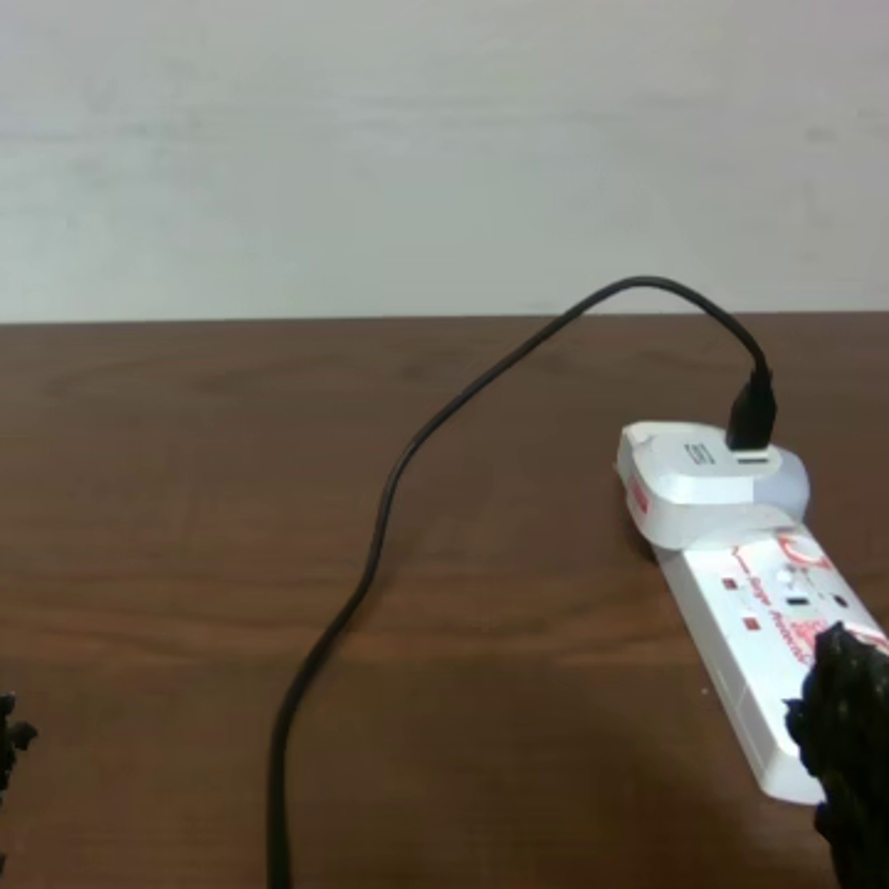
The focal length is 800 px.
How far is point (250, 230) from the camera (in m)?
0.58
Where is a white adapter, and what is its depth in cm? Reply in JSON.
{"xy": [714, 497], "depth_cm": 32.2}
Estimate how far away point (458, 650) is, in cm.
32.2
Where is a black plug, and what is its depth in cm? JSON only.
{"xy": [754, 416], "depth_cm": 33.0}
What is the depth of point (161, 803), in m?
0.27
